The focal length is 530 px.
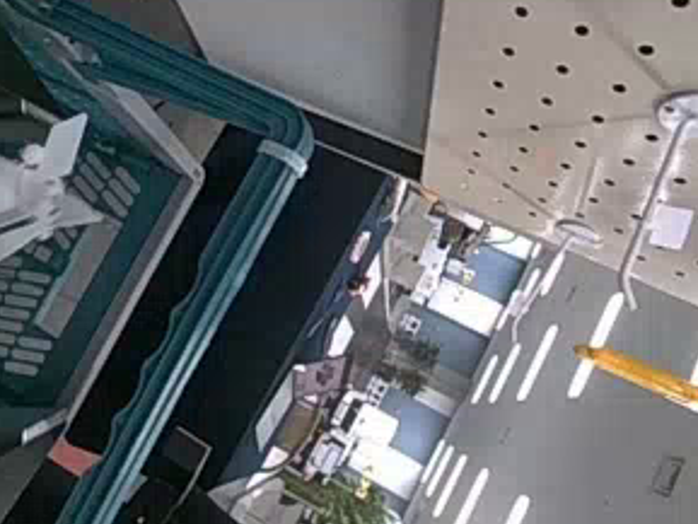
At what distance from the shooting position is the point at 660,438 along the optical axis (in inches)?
121.01

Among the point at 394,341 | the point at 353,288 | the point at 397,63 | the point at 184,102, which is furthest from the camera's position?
the point at 394,341

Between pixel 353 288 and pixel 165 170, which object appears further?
pixel 353 288

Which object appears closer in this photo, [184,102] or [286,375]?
[184,102]

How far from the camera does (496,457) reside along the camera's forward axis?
4.255 metres

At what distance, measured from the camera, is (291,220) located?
1.612m

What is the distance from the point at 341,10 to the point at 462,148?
0.131 meters

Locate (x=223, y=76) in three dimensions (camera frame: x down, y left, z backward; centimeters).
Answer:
(-6.5, 4.4, -18.1)

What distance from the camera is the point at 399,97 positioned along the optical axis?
17.18 inches

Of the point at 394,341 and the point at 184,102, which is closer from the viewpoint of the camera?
the point at 184,102

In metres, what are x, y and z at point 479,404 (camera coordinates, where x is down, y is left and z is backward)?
(1.275, -1.144, -4.752)

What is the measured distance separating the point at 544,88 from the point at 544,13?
0.173ft

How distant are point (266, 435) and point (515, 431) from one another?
304.1 centimetres

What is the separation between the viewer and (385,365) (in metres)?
4.926

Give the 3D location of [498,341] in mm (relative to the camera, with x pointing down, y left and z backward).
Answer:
(734, -1347, -4911)

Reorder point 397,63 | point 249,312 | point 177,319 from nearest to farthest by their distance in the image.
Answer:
point 177,319 < point 397,63 < point 249,312

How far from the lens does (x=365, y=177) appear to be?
5.397 ft

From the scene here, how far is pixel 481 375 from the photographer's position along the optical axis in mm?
4922

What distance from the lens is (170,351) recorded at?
0.164 m

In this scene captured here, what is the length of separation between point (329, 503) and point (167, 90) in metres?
5.800

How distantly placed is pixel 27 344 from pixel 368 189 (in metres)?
1.367

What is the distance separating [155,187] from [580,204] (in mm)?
301

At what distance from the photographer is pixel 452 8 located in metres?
0.282
